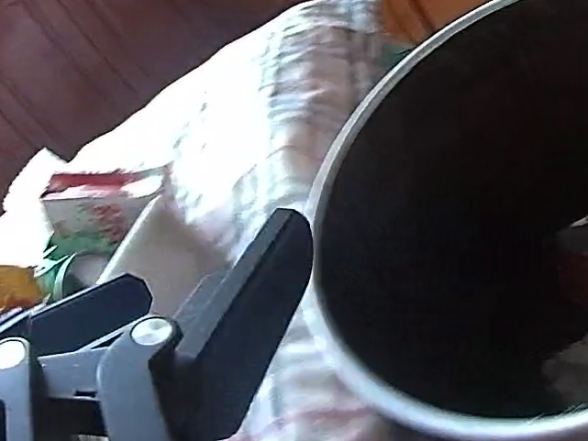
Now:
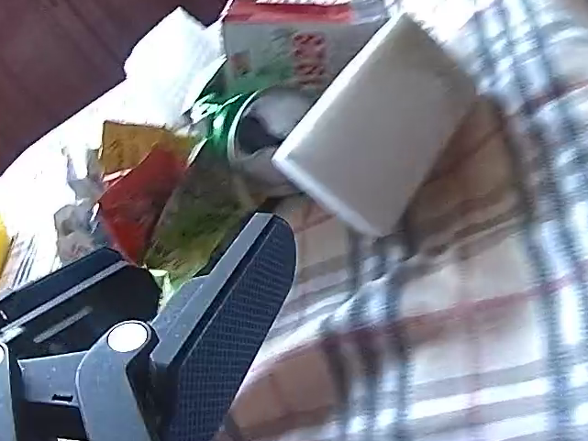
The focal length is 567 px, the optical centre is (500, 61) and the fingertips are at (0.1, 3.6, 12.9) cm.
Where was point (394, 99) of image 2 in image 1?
[154, 273]
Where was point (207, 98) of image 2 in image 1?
[49, 252]
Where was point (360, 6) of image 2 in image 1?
[149, 176]
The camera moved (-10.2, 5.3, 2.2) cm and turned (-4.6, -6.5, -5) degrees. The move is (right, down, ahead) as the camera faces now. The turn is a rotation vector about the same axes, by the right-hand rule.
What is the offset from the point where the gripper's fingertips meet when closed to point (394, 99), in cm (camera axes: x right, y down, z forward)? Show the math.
In image 1: (154, 273)
Lens distortion: too large to triangulate
Estimated depth ≈ 21.5 cm
Right of the camera = (x - centre x) × depth / focal length = (394 - 500) × 21.5 / 567 = -4.0 cm
Down from the camera = (y - centre y) × depth / focal length = (99 - 61) × 21.5 / 567 = 1.4 cm
Offset = (right, down, depth) - fingertips = (-4.0, 1.4, 21.5) - (0.1, 3.6, 12.9) = (-4.1, -2.2, 8.6) cm
Would closing now pinch that exact spot? no
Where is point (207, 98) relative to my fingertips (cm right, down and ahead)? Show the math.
In image 1: (49, 252)
Lens distortion: too large to triangulate
Estimated depth ≈ 26.3 cm
Right of the camera ≈ -15.0 cm
Down from the camera ≈ 1.9 cm
Offset = (right, down, depth) - fingertips = (-15.0, 1.9, 26.3) - (0.1, 3.6, 12.9) = (-15.1, -1.7, 13.4) cm
Would closing now pinch that exact spot? no
